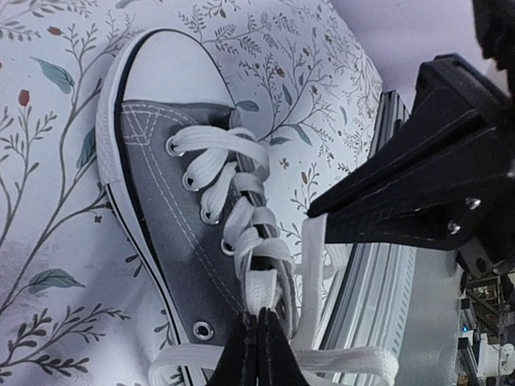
Up or down, in the image from the gripper's camera, to point the fingers at the sneaker?
=> up
Would you say the sneaker is left or right of the gripper?
=> left
how much further does the gripper need to advance to be level with the sneaker
Answer in cm.
=> 5 cm
